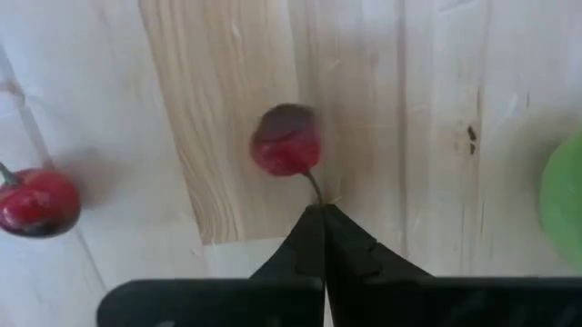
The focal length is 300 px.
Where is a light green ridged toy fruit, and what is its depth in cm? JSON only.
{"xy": [560, 192], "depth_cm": 9.8}
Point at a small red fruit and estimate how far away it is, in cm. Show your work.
Pixel: (39, 193)
Edges: (40, 169), (40, 236)
Span in pixels = 236 - 169 = 67 px
Actual span ~ 2.1 cm
Distance = focal length * actual span / span in pixels = 300 * 2.1 / 67 = 9.4 cm
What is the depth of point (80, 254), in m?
0.113
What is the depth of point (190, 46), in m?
0.090
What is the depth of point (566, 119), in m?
0.099
